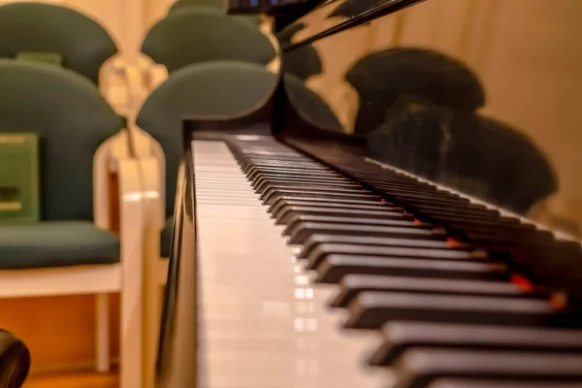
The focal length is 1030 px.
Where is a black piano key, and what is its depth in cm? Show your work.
Position in the image: (452, 309)
Edges: (347, 307), (578, 319)
Size in the image = √((578 − 347)² + (319 − 307)²) = 231 px
Actual size ≈ 9.0 cm
Depth = focal length × actual size / size in the image = 1030 × 9.0 / 231 = 40.1 cm
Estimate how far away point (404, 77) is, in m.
0.50
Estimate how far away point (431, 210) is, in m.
0.47
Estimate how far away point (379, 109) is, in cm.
52.1
